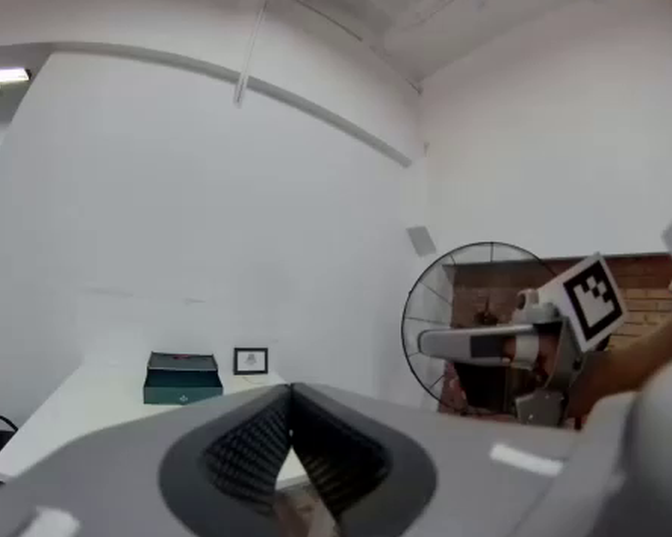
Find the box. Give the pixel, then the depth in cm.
(x=182, y=380), 59 centimetres
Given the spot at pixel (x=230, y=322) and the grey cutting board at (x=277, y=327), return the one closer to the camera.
I don't see the grey cutting board anywhere in the frame.
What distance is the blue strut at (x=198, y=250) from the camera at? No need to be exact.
I don't see any blue strut in this image.
